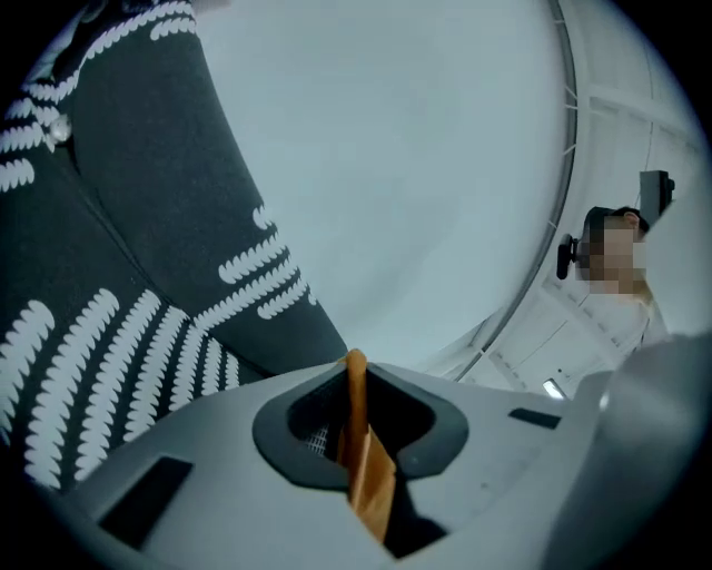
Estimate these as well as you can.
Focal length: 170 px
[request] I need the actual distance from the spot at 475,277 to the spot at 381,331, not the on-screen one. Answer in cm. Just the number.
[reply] 68.3
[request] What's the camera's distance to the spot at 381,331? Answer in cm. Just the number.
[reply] 86.1
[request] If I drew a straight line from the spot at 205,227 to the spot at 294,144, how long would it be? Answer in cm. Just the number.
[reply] 26.0
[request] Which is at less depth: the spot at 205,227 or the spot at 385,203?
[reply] spot at 205,227
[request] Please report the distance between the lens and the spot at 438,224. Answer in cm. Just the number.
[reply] 58.0
